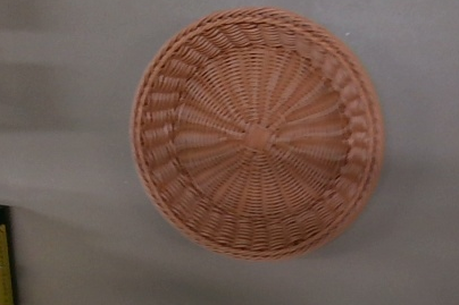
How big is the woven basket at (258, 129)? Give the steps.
True span ≈ 28.8 cm
Edge pixels: (257, 8), (257, 259)
Apparent span = 259 - 8 = 251 px
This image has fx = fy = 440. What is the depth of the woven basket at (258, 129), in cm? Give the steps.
Distance from the camera = focal length * true span / apparent span = 440 * 28.8 / 251 = 50.5 cm
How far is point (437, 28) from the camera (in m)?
0.511
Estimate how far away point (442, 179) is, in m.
0.556
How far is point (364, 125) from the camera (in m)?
0.501
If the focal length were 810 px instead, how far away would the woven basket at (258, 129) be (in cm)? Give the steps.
Distance from the camera = focal length * true span / apparent span = 810 * 28.8 / 251 = 92.9 cm
